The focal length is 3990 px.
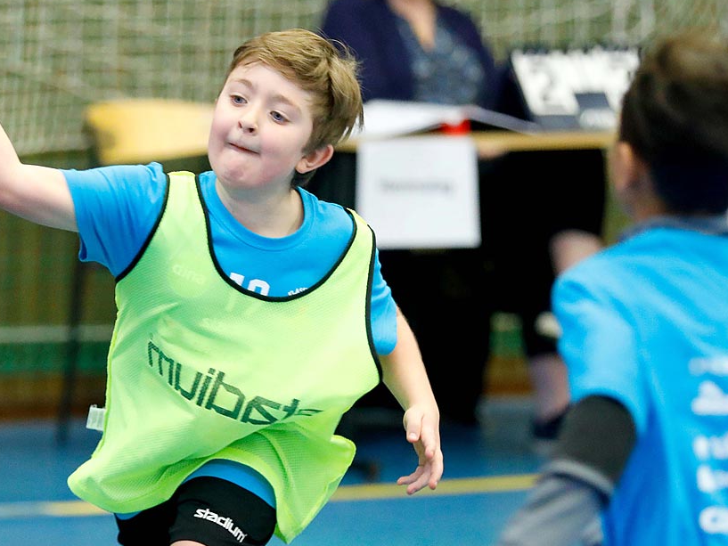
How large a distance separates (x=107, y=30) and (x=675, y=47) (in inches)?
419

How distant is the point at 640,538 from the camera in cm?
389

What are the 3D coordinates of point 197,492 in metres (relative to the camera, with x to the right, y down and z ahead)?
(-0.22, 0.29, 5.33)

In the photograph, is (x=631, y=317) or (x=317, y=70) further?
(x=317, y=70)

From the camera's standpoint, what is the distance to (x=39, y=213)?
521 centimetres

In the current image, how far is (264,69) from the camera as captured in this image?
5.42 m

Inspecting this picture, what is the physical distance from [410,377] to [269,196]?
317 millimetres

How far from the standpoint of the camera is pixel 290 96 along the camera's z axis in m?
5.39

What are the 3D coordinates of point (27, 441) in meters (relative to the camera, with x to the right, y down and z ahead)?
(-1.17, 0.59, 13.90)

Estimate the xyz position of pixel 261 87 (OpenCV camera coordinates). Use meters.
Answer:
(-0.14, -0.25, 5.40)

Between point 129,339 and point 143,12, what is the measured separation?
31.0 ft

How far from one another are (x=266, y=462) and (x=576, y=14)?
35.3ft

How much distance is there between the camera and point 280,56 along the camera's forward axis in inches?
214

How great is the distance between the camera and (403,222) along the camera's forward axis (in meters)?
11.7

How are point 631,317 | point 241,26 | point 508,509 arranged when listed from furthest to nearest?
point 241,26, point 508,509, point 631,317

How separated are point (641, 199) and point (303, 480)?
57.6 inches

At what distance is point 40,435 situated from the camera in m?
14.2

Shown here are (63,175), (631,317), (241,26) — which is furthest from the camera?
(241,26)

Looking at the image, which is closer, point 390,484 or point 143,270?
point 143,270

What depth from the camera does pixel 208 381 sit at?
17.3 feet

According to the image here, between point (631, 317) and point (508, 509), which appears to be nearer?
point (631, 317)

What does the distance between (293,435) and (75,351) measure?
8163 mm

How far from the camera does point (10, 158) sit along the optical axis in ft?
16.7
